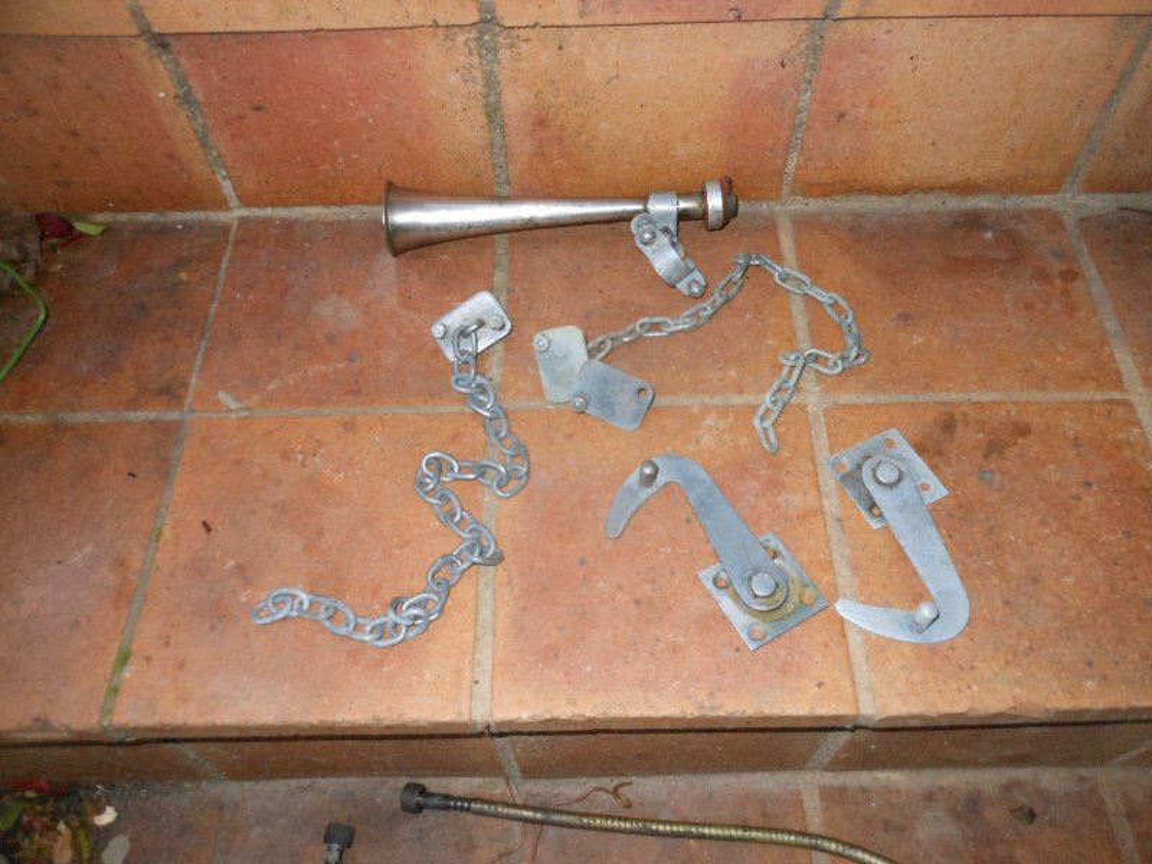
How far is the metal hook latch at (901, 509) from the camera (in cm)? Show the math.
Opposite edges: (886, 429), (930, 644)
True span ≈ 14.0 cm
Span in pixels = √((930 - 886)² + (644 - 429)²) = 219 px
Focal length ≈ 930 px
Depth = focal length · true span / span in pixels = 930 · 14.0 / 219 = 59.5 cm
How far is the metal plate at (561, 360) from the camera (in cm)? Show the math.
Opposite edges: (561, 326), (561, 404)
True span ≈ 5.2 cm
Span in pixels = 404 - 326 = 78 px
Depth = focal length · true span / span in pixels = 930 · 5.2 / 78 = 62.0 cm
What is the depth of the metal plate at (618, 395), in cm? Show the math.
Opposite edges: (577, 376), (651, 406)
True span ≈ 5.6 cm
Span in pixels = √((651 - 577)² + (406 - 376)²) = 80 px
Depth = focal length · true span / span in pixels = 930 · 5.6 / 80 = 65.1 cm
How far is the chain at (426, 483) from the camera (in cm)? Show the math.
Opposite edges: (477, 327), (258, 625)
True span ≈ 24.7 cm
Span in pixels = √((477 - 258)² + (625 - 327)²) = 370 px
Depth = focal length · true span / span in pixels = 930 · 24.7 / 370 = 62.1 cm
